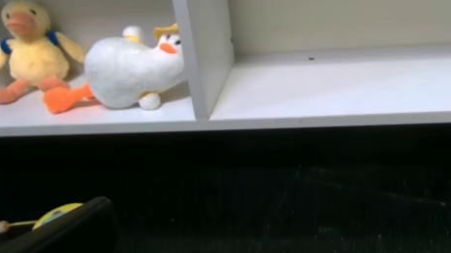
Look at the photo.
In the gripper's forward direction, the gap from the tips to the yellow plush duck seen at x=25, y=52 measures 311 mm.
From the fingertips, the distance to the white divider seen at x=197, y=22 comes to 233 mm.
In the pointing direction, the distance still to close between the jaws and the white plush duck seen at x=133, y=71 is 233 mm.
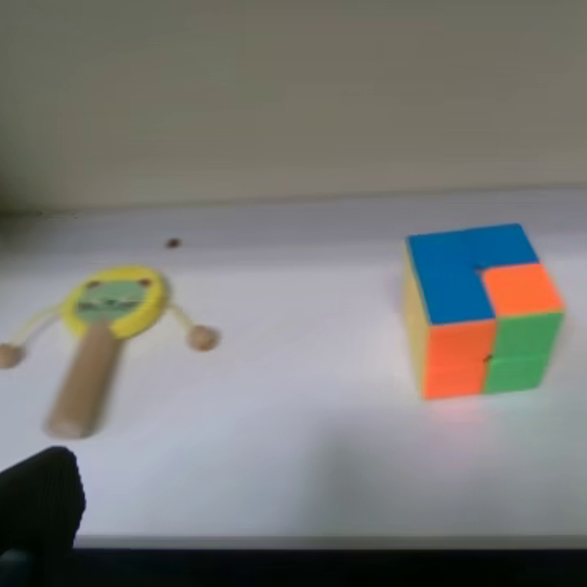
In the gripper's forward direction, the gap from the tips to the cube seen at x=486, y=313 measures 101 mm.
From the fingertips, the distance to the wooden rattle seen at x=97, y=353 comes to 190 mm.
